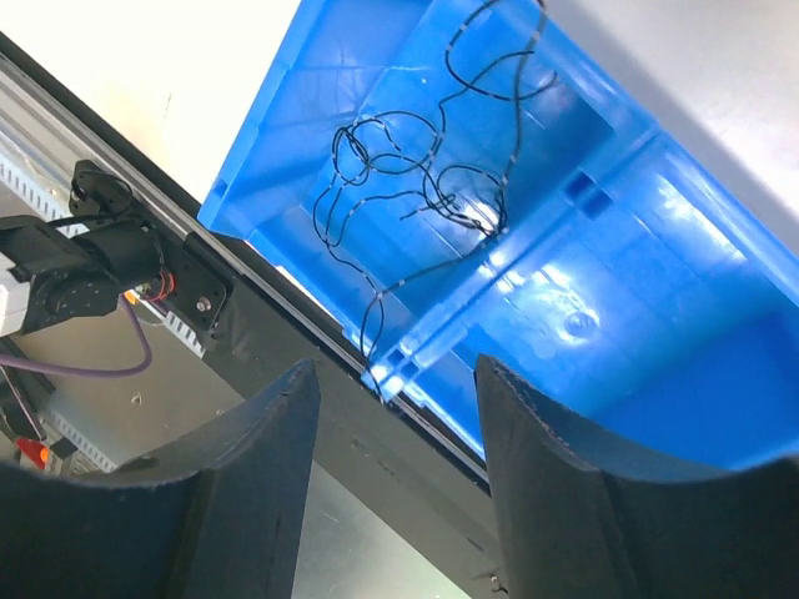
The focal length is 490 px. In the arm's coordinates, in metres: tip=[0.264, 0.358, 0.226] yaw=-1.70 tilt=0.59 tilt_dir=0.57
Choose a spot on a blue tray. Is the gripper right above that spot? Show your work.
Blue tray: pixel (617, 277)
Spot straight below the gripper: (481, 259)
Offset right in the image ≈ 0.066 m
Offset up in the image ≈ -0.040 m
Image right, in the arm's axes = (cos(yaw), sin(yaw)) = (cos(-1.70), sin(-1.70)) = (-0.129, -0.992)
Image up, in the arm's axes = (-sin(yaw), cos(yaw)) = (0.992, -0.129)
Move = offset right * image right + offset up * image up = 0.066 * (-0.129, -0.992) + (-0.040) * (0.992, -0.129) = (-0.048, -0.060) m
Goal = tip + move = (0.264, 0.358) + (-0.048, -0.060) = (0.216, 0.298) m
Distance to move = sqrt((-0.048)^2 + (-0.060)^2) = 0.077 m
Lined up (within 0.02 m)? 0.077 >= 0.02, so no
